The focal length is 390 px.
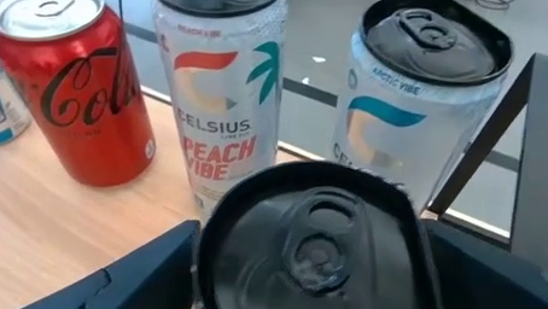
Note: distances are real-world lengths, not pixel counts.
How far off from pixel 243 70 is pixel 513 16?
2516 millimetres

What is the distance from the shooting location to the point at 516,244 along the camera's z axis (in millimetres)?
108

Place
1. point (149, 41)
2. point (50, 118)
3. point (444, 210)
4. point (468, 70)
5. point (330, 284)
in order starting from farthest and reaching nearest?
1. point (149, 41)
2. point (444, 210)
3. point (50, 118)
4. point (468, 70)
5. point (330, 284)

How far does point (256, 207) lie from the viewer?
0.10 metres

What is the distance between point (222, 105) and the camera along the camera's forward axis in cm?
17.6

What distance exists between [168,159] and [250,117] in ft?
0.43

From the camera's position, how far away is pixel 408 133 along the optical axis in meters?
0.14

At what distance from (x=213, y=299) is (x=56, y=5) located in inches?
7.50

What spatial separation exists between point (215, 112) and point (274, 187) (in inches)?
3.28

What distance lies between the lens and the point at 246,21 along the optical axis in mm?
152

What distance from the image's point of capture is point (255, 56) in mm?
163

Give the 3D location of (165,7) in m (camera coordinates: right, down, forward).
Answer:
(-0.042, -0.057, 0.153)

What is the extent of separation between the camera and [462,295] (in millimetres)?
83

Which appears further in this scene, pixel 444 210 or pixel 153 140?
pixel 153 140

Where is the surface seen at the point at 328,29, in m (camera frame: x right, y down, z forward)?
(0.280, -0.634, 1.997)

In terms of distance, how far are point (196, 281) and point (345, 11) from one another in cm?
222.1

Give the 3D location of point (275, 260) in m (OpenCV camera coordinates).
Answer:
(0.000, 0.025, 0.091)

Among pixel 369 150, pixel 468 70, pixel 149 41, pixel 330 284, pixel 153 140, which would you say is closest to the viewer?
pixel 330 284

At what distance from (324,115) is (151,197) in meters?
1.37

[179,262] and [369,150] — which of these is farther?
[369,150]

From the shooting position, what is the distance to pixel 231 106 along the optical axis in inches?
6.99

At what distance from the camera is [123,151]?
0.837ft

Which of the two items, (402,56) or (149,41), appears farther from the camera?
(149,41)
